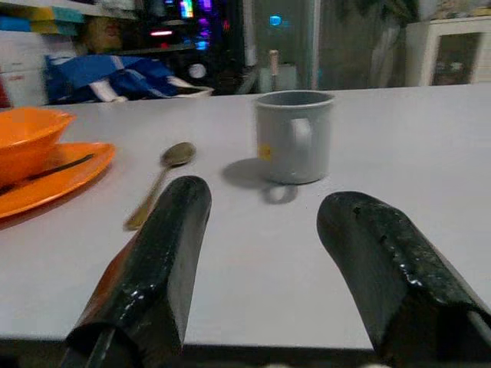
Looking at the mug, how wide is it (centimetres)? Answer: 7.2 cm
what depth is the mug at
Answer in centimetres. Answer: 28.1 cm
